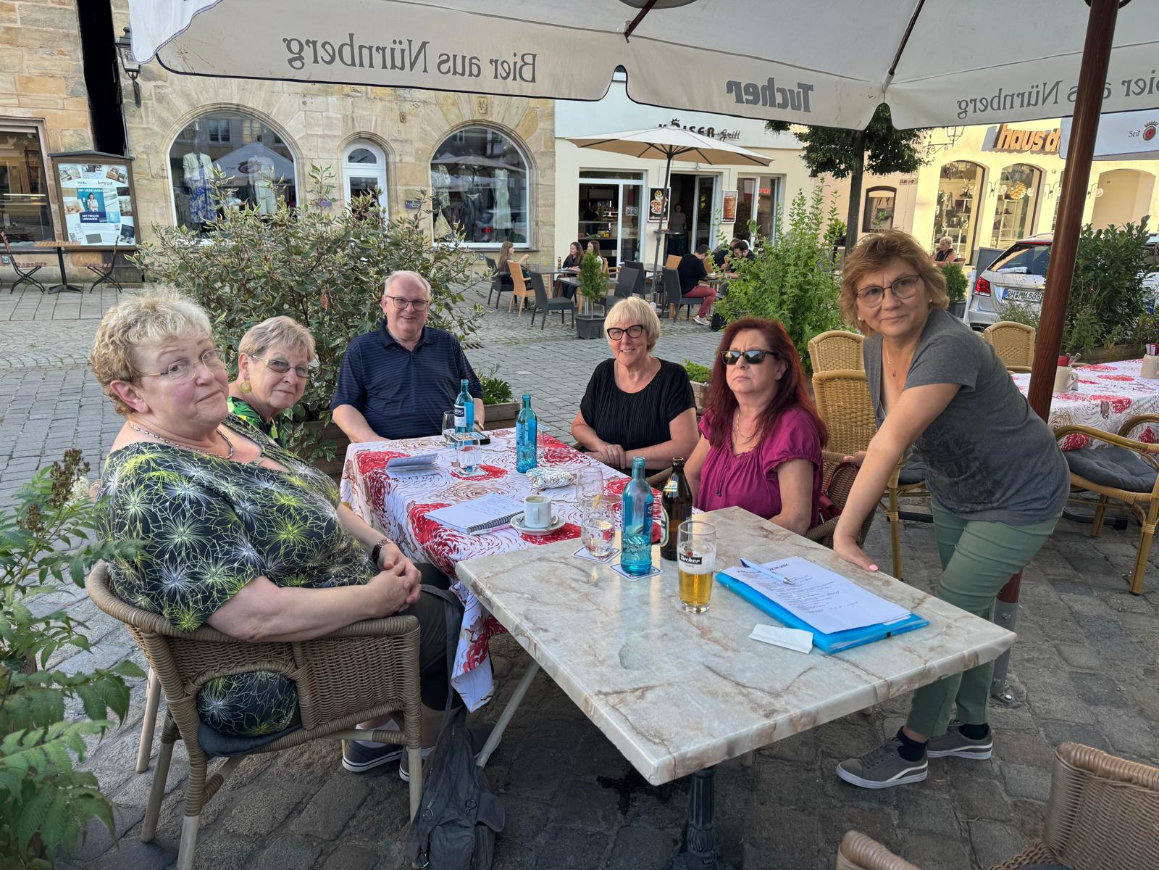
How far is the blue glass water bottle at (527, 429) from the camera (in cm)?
299.4
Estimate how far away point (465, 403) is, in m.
3.385
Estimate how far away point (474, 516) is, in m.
2.449
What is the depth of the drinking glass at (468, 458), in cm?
302.7
